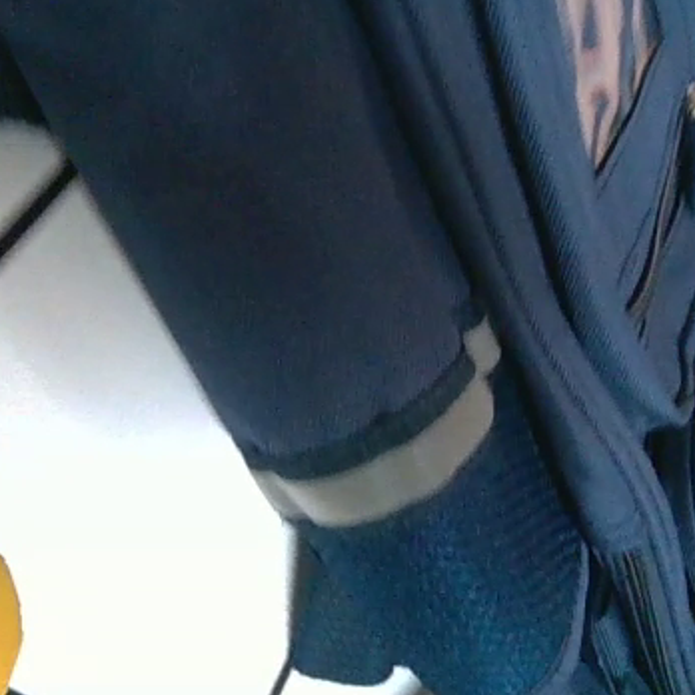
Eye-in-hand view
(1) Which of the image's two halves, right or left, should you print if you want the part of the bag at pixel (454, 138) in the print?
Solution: right
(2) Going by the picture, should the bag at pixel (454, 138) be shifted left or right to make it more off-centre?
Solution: right
